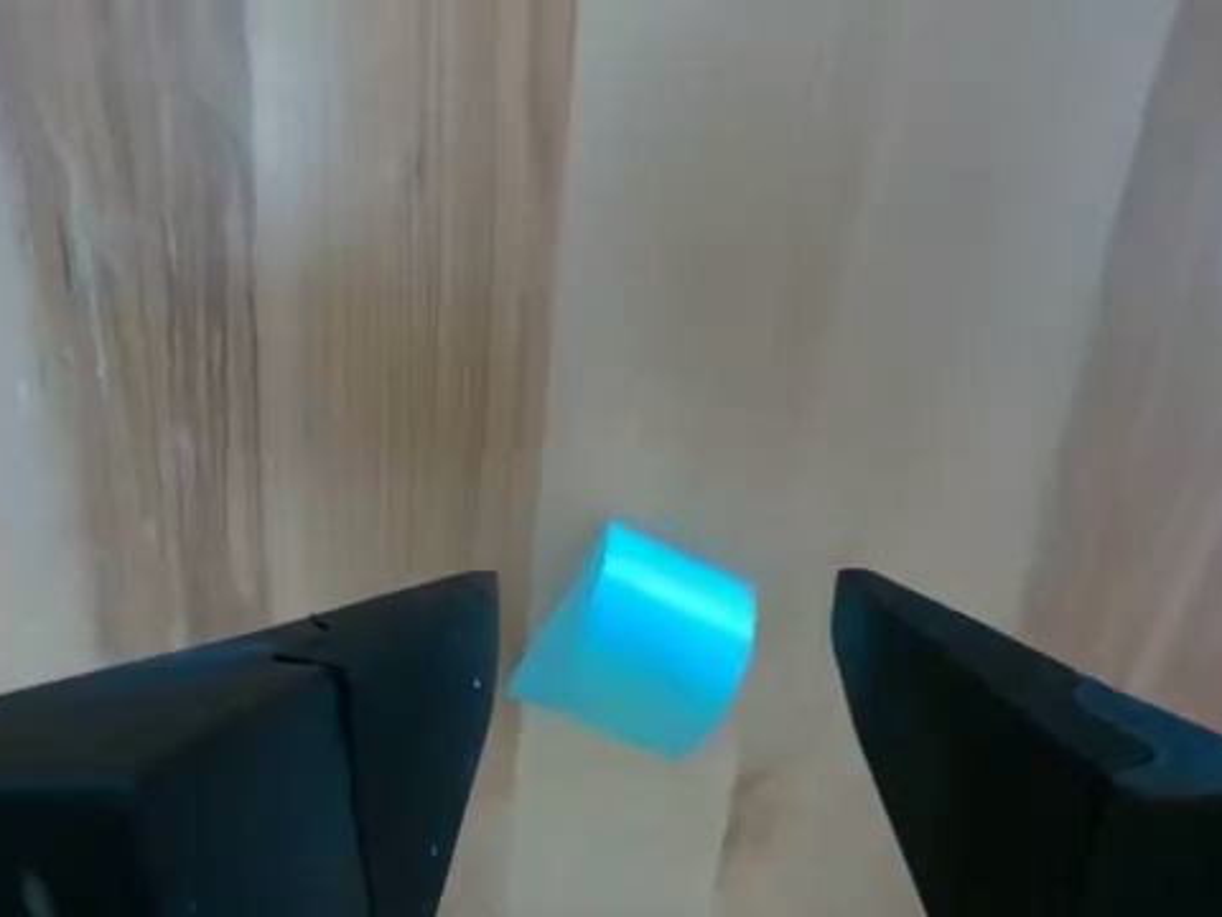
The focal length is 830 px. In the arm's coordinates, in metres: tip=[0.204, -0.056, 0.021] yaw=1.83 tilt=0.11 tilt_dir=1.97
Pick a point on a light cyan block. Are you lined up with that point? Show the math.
Light cyan block: at (637, 645)
Going straight down, the gripper lands at: (636, 531)
Gap right in the picture ≈ -0.001 m
Gap up in the picture ≈ -0.015 m
Picture right, in the arm's axes = (cos(yaw), sin(yaw)) = (cos(1.83), sin(1.83)) = (-0.256, 0.967)
Picture up, in the arm's axes = (-sin(yaw), cos(yaw)) = (-0.967, -0.256)
Move = gap right × picture right + gap up × picture up = -0.001 × (-0.256, 0.967) + (-0.015) × (-0.967, -0.256) = (0.015, 0.003) m
Target = tip + move = (0.204, -0.056) + (0.015, 0.003) = (0.219, -0.053) m
Length of the move = √(0.015² + 0.003²) = 0.015 m
Lined up (within 0.02 m)? 0.015 < 0.02, so yes
